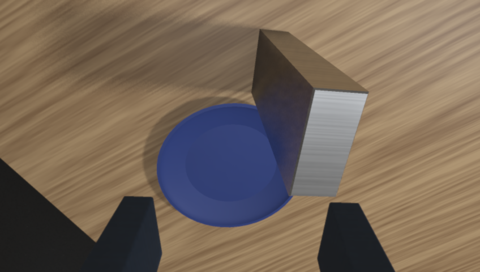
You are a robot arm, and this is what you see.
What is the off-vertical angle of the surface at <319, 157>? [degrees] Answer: 90°
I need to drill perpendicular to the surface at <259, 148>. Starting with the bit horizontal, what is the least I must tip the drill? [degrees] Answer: 90°
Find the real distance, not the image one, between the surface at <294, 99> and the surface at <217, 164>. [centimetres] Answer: 17.2 cm
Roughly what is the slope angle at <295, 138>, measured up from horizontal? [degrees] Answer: 90°
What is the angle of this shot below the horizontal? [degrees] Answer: 61°
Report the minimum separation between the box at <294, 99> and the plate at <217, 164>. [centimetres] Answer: 0.6 cm
